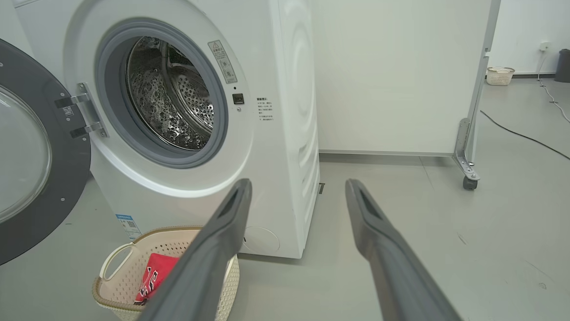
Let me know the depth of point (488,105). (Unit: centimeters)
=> 178.7 cm
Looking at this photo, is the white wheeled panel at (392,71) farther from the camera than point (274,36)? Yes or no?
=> yes
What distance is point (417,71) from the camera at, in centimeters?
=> 91.2 cm
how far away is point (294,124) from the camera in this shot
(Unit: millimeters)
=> 560 mm
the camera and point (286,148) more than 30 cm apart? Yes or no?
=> yes
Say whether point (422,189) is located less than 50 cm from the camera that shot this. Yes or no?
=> no
